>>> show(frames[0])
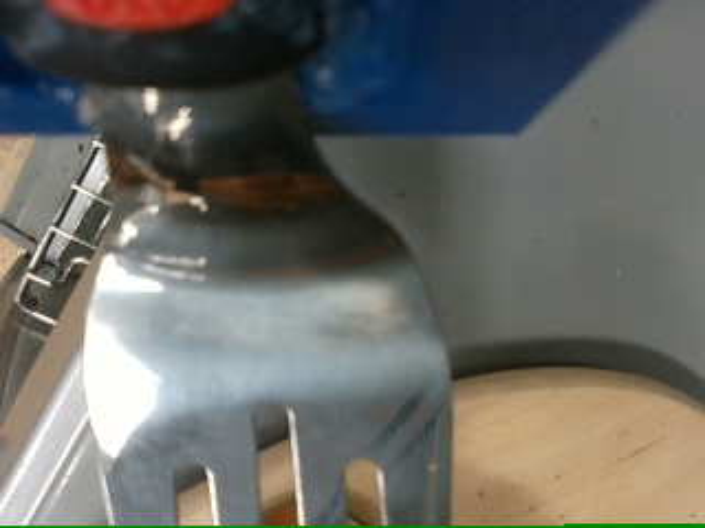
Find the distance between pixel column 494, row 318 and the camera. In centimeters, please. 15.0 cm from the camera.
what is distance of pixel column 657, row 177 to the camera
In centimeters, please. 14.2 cm, roughly.
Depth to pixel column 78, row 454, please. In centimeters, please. Roughly 15.0 cm from the viewpoint.
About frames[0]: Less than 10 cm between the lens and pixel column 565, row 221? No.
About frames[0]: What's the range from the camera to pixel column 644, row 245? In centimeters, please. Pixel column 644, row 245 sits about 14.8 cm away.
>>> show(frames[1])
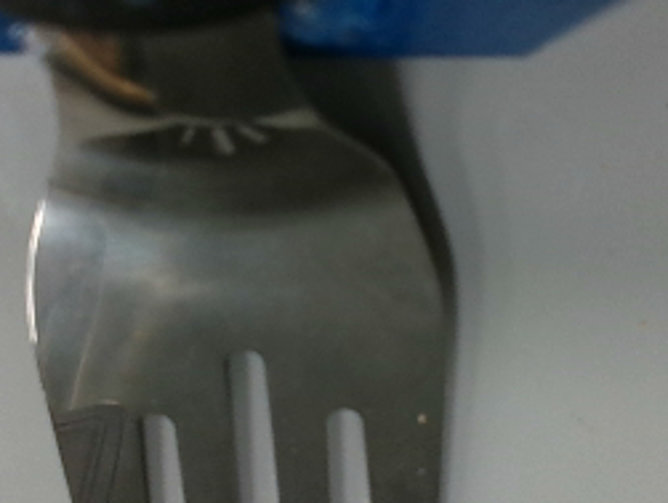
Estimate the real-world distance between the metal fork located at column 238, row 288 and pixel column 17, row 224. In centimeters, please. Just about 2.2 cm.
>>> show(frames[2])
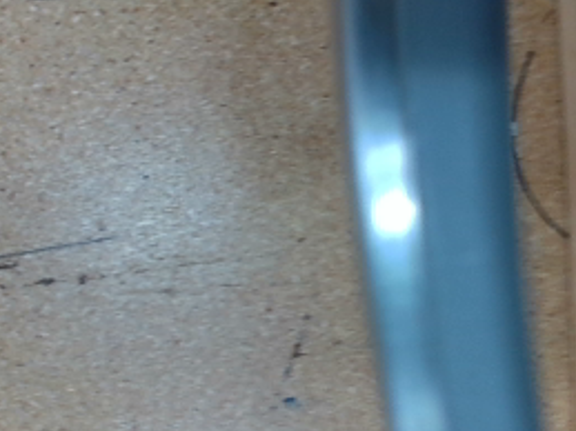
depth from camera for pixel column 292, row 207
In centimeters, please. The camera is 25.6 cm from pixel column 292, row 207.
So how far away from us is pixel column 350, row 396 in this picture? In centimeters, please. Estimated at 27.3 cm.
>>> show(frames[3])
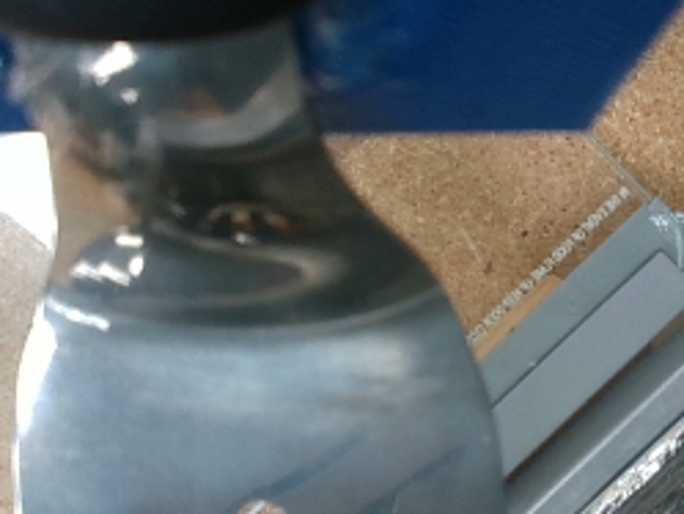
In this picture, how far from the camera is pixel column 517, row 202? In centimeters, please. The depth is 25.1 cm.
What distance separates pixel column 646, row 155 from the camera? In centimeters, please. The camera is 25.0 cm from pixel column 646, row 155.
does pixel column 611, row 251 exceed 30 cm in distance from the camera No.
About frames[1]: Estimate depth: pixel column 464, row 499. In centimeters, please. Close to 9.8 cm.
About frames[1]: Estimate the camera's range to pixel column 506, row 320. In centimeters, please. Depth: 8.7 cm.
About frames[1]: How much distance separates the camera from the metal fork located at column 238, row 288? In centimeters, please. About 7.9 cm.
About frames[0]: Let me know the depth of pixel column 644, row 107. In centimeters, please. It's 13.6 cm away.
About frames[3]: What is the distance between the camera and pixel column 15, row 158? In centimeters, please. Maybe 24.4 cm.
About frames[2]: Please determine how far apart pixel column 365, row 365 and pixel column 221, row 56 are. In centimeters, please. The distance is about 13.2 cm.
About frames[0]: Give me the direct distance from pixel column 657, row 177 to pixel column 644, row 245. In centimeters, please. 1.5 cm
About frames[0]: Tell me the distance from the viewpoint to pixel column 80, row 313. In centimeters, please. Roughly 15.2 cm.
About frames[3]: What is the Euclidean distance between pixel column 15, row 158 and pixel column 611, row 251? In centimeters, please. They're about 16.6 cm apart.
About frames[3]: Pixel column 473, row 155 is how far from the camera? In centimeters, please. Pixel column 473, row 155 sits about 24.9 cm away.
